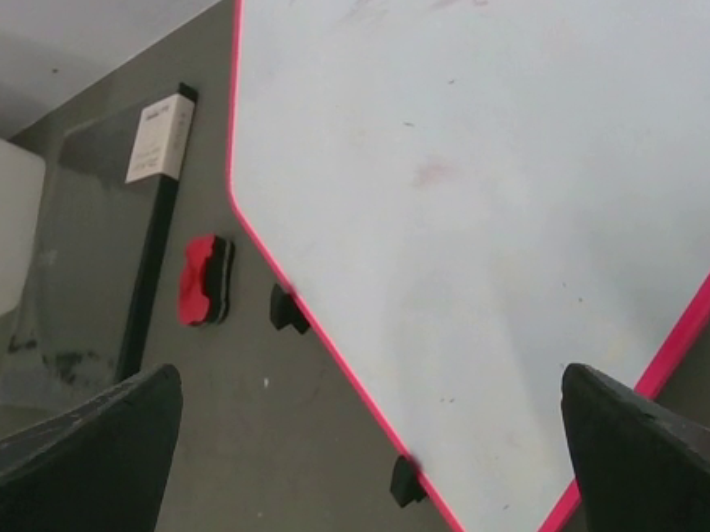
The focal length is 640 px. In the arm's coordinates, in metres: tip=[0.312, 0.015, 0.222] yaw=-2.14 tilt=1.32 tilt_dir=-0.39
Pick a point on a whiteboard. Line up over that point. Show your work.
Whiteboard: at (519, 111)
Where the gripper would land: (554, 447)
Error right in the image ~ 0.021 m, after correcting for the viewing angle (in raw pixels, the point is left of the landing spot)
Error up in the image ~ 0.107 m
Image right, in the arm's axes = (cos(yaw), sin(yaw)) = (cos(-2.14), sin(-2.14)) = (-0.539, -0.842)
Image up, in the arm's axes = (-sin(yaw), cos(yaw)) = (0.842, -0.539)
Move = error right * image right + error up * image up = 0.021 * (-0.539, -0.842) + 0.107 * (0.842, -0.539) = (0.079, -0.075) m
New position = tip + move = (0.312, 0.015) + (0.079, -0.075) = (0.391, -0.060) m
Length of the move = sqrt(0.079**2 + (-0.075)**2) = 0.109 m
Lined up to begin with (within 0.02 m)? 0.109 >= 0.02, so no
